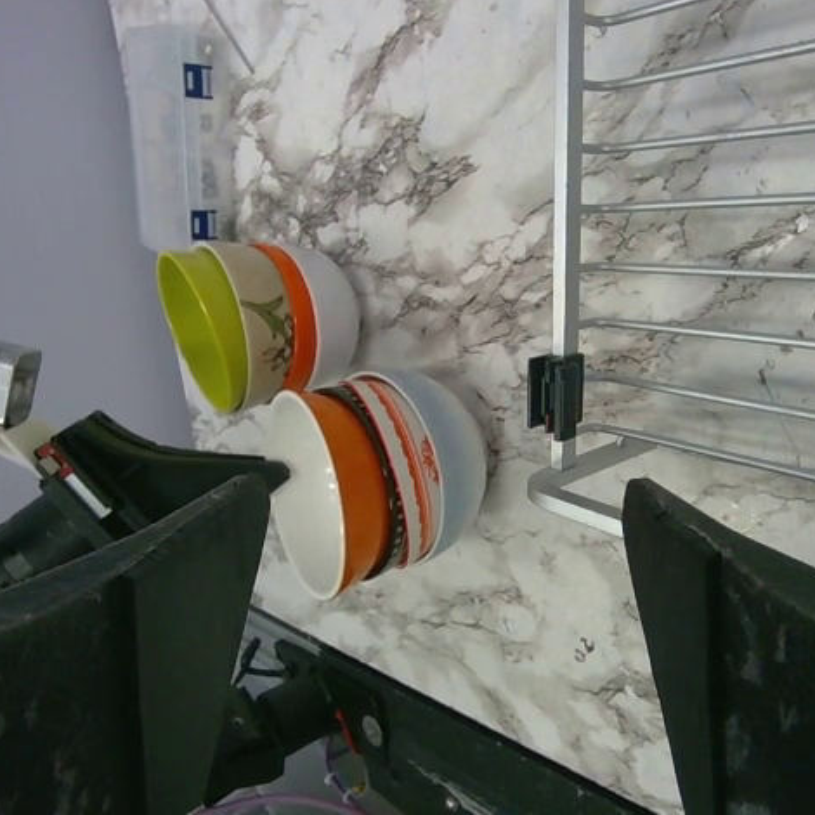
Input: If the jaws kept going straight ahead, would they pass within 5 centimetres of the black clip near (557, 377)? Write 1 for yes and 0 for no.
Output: 0
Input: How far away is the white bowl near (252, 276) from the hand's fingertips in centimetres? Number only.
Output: 32.5
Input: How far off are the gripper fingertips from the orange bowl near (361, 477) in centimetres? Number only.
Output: 20.1
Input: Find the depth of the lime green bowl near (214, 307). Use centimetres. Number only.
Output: 41.2
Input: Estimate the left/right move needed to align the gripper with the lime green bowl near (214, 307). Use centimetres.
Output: left by 14.7
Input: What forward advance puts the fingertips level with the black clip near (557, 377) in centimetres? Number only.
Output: 9.7
